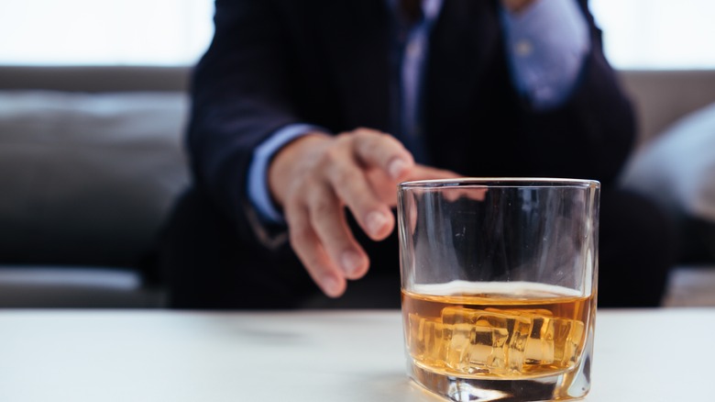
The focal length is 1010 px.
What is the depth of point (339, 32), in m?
1.05
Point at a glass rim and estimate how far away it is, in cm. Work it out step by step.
Pixel: (502, 183)
Endpoints: (398, 184), (599, 183)
Size in pixels = √((599 − 398)² + (184 − 183)²) = 201 px
Real size ≈ 8.2 cm
Depth = focal length × real size ÷ size in pixels = 1010 × 8.2 ÷ 201 = 41.2 cm
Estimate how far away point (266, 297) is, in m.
0.94
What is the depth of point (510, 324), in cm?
41.1
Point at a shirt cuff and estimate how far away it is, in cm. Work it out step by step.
Pixel: (262, 167)
Endpoints: (258, 216), (291, 124)
Size in pixels = √((291 − 258)² + (216 − 124)²) = 98 px
Real size ≈ 7.6 cm
Depth = focal length × real size ÷ size in pixels = 1010 × 7.6 ÷ 98 = 78.3 cm
